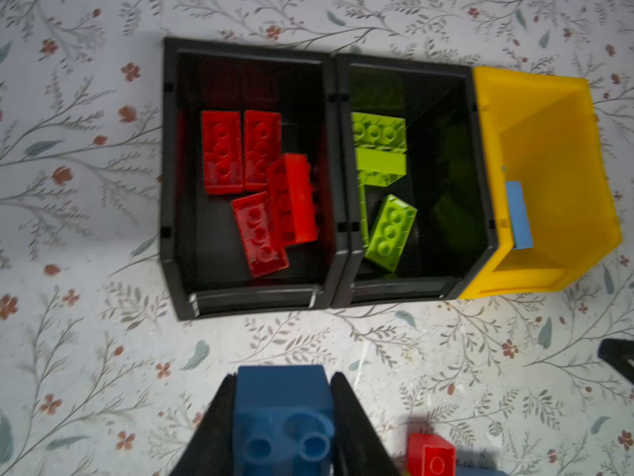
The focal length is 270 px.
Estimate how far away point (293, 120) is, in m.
0.256
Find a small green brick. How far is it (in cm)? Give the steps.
Pixel: (391, 230)
Endpoints: (378, 264), (402, 201)
Size in pixels = √((402 − 378)² + (264 − 201)²) = 67 px
Actual size ≈ 6.4 cm
Distance = focal length × actual size / size in pixels = 270 × 6.4 / 67 = 25.8 cm
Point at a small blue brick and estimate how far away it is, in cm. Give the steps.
Pixel: (282, 432)
Endpoints: (233, 420), (333, 420)
Size in pixels = 333 − 233 = 100 px
Actual size ≈ 2.8 cm
Distance = focal length × actual size / size in pixels = 270 × 2.8 / 100 = 7.6 cm
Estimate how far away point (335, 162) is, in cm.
18.6
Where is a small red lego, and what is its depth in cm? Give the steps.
Pixel: (267, 255)
Endpoints: (249, 195), (271, 272)
Size in pixels = √((271 − 249)² + (272 − 195)²) = 80 px
Actual size ≈ 6.4 cm
Distance = focal length × actual size / size in pixels = 270 × 6.4 / 80 = 21.6 cm
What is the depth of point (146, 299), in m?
0.226
